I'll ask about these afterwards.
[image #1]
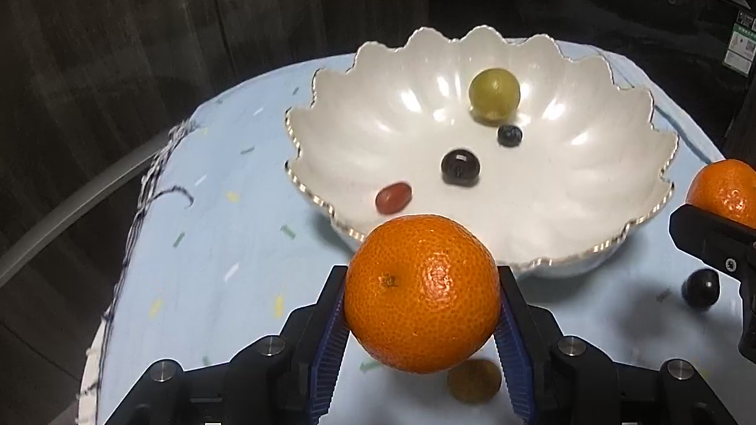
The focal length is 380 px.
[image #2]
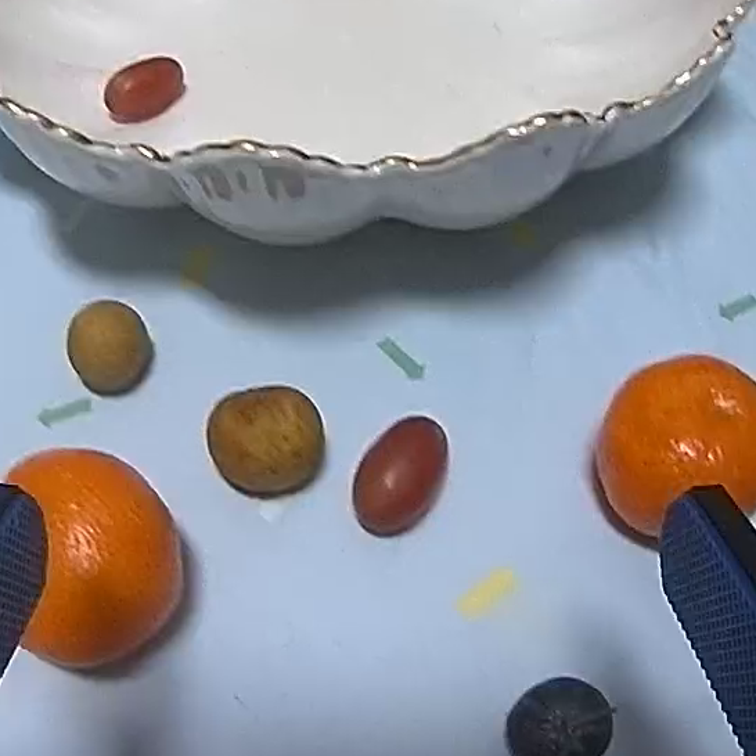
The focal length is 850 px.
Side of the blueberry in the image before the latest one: right.
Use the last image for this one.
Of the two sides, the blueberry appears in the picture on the right.
